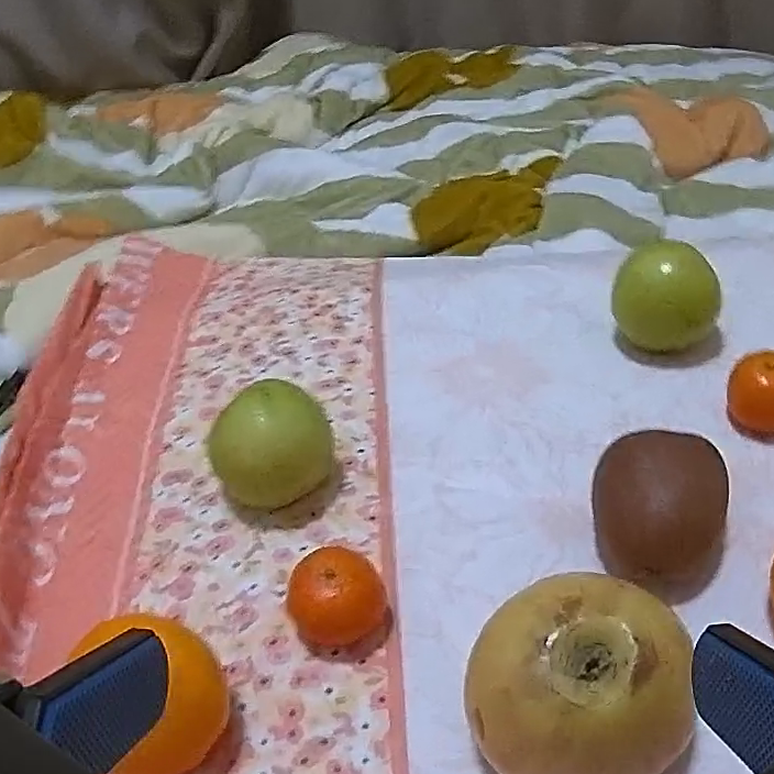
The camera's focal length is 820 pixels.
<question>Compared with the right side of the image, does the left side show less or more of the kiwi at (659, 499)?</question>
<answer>less</answer>
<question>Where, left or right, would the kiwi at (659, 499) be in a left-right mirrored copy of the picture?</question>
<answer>left</answer>
